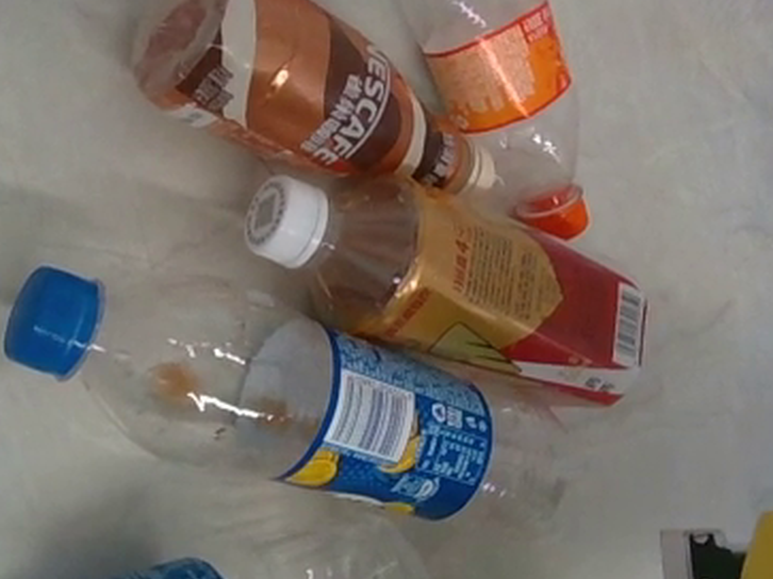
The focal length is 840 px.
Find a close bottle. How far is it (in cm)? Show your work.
Position in the image: (214, 375)
Edges: (268, 477), (305, 318)
Span in pixels = sqrt((305 - 268)^2 + (477 - 318)^2) = 163 px
True span: about 5.6 cm
Depth = focal length * true span / span in pixels = 840 * 5.6 / 163 = 28.9 cm
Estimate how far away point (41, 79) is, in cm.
28.9
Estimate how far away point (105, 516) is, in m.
0.284
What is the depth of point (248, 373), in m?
0.278
